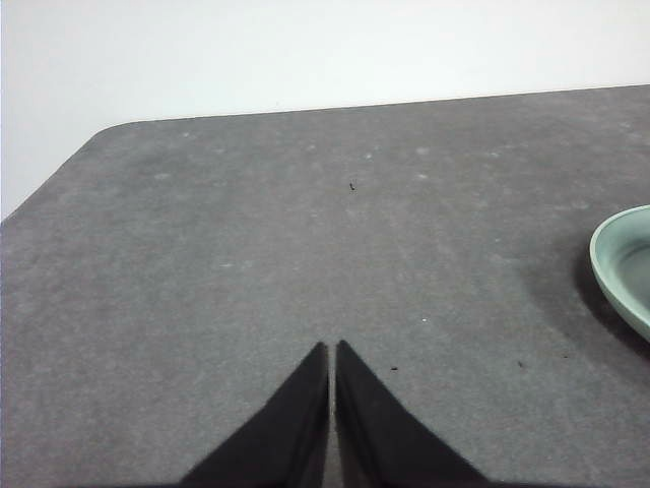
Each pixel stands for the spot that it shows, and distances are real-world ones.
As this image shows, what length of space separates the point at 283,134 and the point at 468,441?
1.562ft

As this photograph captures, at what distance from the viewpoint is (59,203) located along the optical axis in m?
0.470

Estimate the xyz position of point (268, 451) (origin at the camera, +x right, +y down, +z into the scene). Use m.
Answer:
(-0.010, 0.033, 0.074)

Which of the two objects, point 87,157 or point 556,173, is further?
point 87,157

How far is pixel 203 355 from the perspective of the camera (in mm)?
285

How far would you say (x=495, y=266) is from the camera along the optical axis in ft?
1.137

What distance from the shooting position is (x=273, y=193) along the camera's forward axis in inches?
18.40

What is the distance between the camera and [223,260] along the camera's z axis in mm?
370

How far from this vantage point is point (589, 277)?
1.084ft

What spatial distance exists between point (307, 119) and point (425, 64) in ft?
0.622

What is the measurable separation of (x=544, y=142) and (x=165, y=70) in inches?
20.07

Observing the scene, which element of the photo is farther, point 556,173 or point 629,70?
point 629,70

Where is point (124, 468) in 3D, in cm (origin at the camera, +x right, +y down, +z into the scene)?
(-10.1, 10.9, 22.5)

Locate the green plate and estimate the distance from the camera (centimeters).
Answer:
(622,266), 33.9 centimeters

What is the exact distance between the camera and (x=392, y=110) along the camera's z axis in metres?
0.676

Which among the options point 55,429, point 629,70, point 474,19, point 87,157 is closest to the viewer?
point 55,429

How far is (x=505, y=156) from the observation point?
0.517 meters

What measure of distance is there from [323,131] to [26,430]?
47.1cm
